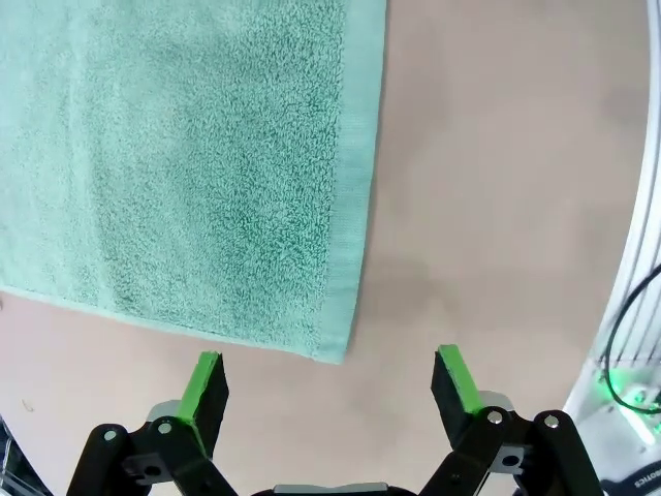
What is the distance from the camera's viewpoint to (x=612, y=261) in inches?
6.65

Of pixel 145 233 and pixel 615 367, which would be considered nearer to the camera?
pixel 145 233

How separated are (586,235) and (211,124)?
0.202 metres

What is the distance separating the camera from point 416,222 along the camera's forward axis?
177 mm

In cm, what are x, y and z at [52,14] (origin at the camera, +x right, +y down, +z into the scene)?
(-17.5, -15.2, 15.2)

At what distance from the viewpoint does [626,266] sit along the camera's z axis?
1.004ft

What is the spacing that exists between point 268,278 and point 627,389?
17.73 inches

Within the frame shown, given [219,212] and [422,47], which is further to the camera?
[219,212]

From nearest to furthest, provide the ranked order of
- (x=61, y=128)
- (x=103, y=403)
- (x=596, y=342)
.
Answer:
(x=61, y=128)
(x=103, y=403)
(x=596, y=342)

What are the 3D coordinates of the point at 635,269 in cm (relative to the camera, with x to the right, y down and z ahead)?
(32.9, 1.5, 30.5)

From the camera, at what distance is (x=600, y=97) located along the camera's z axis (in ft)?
0.461

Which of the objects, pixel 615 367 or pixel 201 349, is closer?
pixel 201 349

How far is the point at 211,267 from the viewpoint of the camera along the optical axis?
198mm

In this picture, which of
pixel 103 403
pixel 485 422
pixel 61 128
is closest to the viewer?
pixel 485 422

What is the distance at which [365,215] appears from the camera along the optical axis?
179mm

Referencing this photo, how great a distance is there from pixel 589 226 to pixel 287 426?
0.224m

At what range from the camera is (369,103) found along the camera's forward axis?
0.160 m

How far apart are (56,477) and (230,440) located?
375mm

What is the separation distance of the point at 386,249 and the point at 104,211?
0.164 m

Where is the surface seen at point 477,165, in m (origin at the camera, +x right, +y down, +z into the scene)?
(0.070, -0.042, 0.164)

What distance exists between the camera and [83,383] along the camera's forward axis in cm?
25.7

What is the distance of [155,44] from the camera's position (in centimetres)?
15.8

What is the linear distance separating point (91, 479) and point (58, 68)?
223mm
